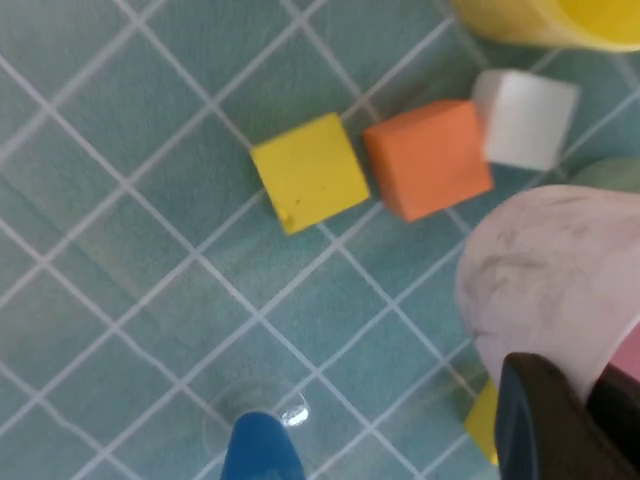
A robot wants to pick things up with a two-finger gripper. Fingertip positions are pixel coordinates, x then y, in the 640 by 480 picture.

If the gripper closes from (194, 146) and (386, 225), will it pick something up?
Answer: No

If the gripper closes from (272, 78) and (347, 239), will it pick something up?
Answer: Yes

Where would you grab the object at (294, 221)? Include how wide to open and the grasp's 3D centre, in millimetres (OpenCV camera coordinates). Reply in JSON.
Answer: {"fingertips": [[282, 267], [347, 64]], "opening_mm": 88, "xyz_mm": [-3, -32, 252]}

